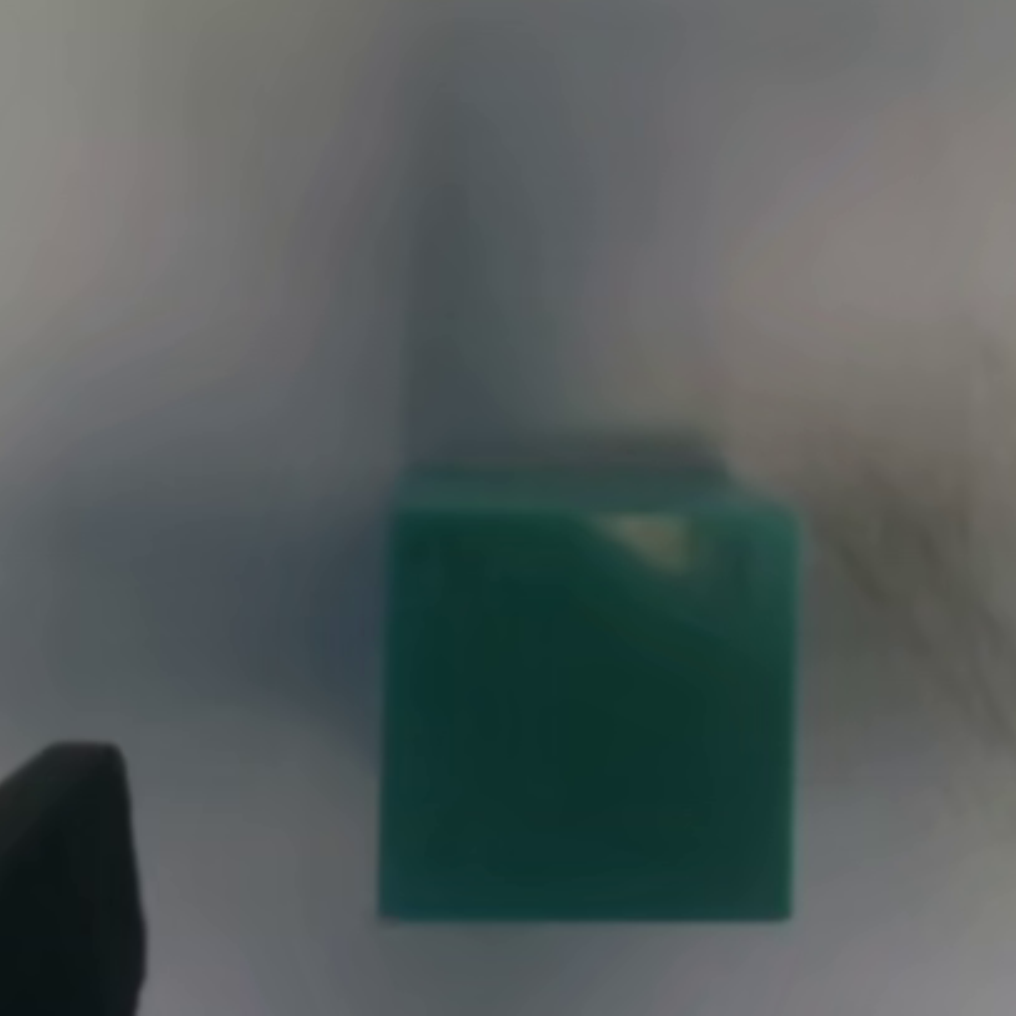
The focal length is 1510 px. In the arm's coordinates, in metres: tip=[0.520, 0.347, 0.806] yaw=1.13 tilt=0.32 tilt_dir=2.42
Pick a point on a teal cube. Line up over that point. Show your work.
Teal cube: pixel (587, 692)
Going straight down, the gripper lands at: (588, 724)
Gap right in the image ~ 0.000 m
Gap up in the image ~ 0.003 m
Image right, in the arm's axes = (cos(yaw), sin(yaw)) = (cos(1.13), sin(1.13)) = (0.427, 0.904)
Image up, in the arm's axes = (-sin(yaw), cos(yaw)) = (-0.904, 0.427)
Move = gap right * image right + gap up * image up = 0.000 * (0.427, 0.904) + 0.003 * (-0.904, 0.427) = (-0.003, 0.001) m
New position = tip + move = (0.520, 0.347) + (-0.003, 0.001) = (0.517, 0.348) m
Distance to move = sqrt((-0.003)**2 + 0.001**2) = 0.003 m
Lined up to begin with (within 0.02 m)? 0.003 < 0.02, so yes
